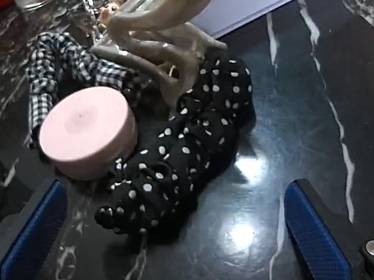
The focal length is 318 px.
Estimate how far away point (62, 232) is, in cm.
13.1
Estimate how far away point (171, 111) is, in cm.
17.0
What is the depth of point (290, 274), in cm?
9.7
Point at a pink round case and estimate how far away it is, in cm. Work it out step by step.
Pixel: (90, 133)
Opposite edges: (51, 163), (127, 101)
Size in the image = √((127 - 51)² + (163 - 101)²) = 98 px
Real size ≈ 4.8 cm
Depth = focal length · real size / size in the image = 318 · 4.8 / 98 = 15.6 cm
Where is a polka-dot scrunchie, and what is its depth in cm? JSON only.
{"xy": [183, 154], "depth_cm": 12.4}
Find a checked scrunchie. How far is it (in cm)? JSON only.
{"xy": [59, 61], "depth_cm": 20.6}
